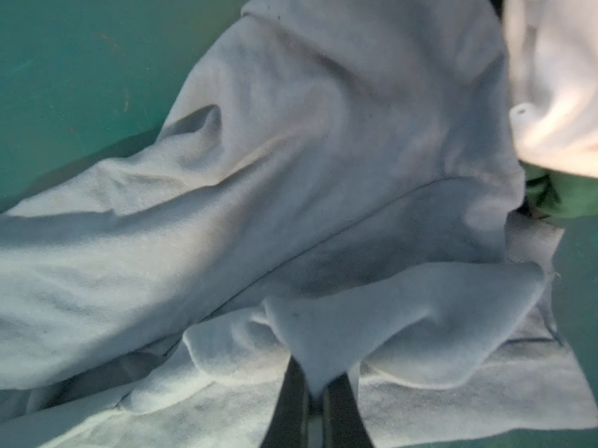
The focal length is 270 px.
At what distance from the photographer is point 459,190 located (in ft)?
0.417

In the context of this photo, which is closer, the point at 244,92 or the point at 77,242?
the point at 244,92

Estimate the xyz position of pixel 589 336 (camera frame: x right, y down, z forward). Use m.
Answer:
(0.173, 0.063, 0.159)

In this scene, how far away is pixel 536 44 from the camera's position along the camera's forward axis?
0.261ft

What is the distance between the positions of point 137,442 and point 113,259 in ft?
0.455

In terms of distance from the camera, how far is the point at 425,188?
0.135 m

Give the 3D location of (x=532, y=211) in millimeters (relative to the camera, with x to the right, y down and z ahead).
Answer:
(121, -6, 136)

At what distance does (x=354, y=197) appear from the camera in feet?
0.467

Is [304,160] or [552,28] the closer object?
[552,28]

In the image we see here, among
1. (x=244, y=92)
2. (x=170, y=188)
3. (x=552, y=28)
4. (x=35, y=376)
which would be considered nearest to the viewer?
(x=552, y=28)

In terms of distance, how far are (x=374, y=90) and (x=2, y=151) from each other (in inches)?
8.89

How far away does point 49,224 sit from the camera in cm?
16.3

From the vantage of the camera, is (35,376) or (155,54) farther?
(35,376)

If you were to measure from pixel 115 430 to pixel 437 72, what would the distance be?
0.954ft

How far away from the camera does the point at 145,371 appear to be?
183mm

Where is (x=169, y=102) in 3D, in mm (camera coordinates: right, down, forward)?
(-73, -64, 147)

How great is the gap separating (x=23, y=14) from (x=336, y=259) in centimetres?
21.5

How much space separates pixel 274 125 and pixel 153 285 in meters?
0.116

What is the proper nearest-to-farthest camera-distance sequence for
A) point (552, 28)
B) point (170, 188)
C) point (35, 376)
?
point (552, 28)
point (170, 188)
point (35, 376)

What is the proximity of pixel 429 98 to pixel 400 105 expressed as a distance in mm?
13

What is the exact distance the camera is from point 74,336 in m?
0.178

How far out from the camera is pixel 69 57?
0.146 meters

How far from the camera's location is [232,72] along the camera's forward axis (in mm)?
125
